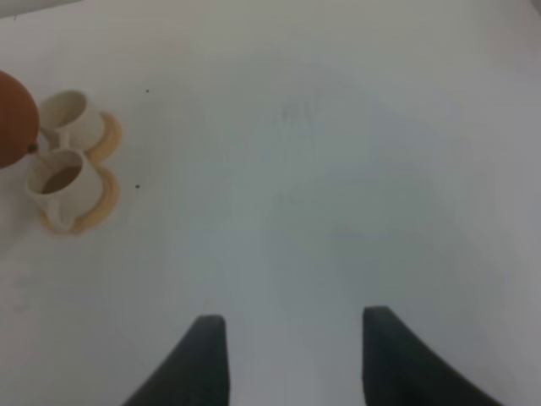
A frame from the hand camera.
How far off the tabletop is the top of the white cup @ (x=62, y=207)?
approx. 1.9 inches
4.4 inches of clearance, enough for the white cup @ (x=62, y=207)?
yes
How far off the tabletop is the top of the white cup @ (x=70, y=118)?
approx. 2.4 inches
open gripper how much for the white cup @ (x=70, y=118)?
approx. 2.1 inches
